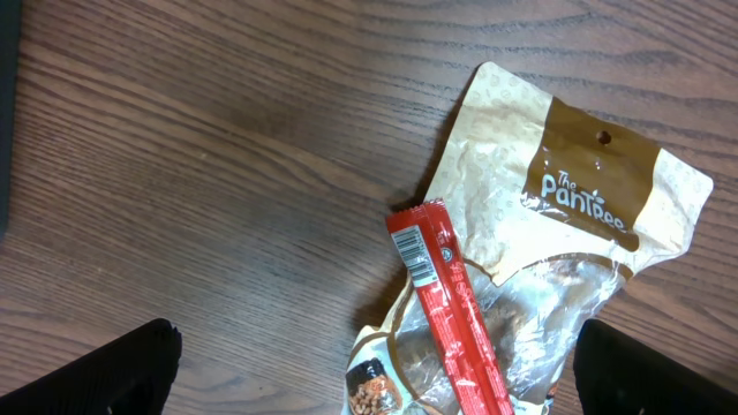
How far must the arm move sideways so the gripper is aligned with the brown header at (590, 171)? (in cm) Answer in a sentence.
It's 11.5cm to the right.
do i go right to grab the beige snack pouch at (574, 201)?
Yes.
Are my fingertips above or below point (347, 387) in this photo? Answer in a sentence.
In the photo, the fingertips are above point (347, 387).
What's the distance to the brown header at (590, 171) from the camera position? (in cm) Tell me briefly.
About 19.3cm.
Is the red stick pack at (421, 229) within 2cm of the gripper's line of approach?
No.
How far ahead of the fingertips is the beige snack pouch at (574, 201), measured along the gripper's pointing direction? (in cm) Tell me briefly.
About 10.3cm, forward only.
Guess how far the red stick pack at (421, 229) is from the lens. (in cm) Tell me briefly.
About 20.2cm from the camera.
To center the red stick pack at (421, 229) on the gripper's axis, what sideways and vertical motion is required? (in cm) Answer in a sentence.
It's 2.8cm to the right and 2.7cm down.
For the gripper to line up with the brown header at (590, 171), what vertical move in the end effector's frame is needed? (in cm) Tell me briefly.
Should be 0.5cm up.
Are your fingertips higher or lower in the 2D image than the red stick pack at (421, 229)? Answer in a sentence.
The fingertips are lower in the 2D image.
